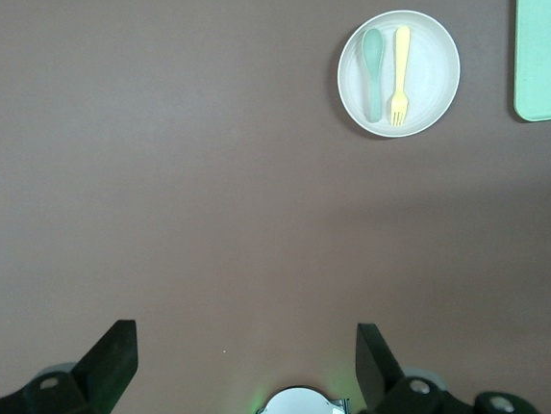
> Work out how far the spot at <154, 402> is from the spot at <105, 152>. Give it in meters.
About 0.523 meters, straight-line.
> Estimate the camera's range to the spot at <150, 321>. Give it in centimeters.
Depth: 73.6 centimeters.
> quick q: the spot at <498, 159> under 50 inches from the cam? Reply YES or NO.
YES
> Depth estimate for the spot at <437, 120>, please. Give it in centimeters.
Its depth is about 62.4 centimeters.
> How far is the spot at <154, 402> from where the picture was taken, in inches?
It's roughly 30.6 inches from the lens.
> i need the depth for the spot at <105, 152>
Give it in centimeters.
I'd estimate 66.5 centimeters.
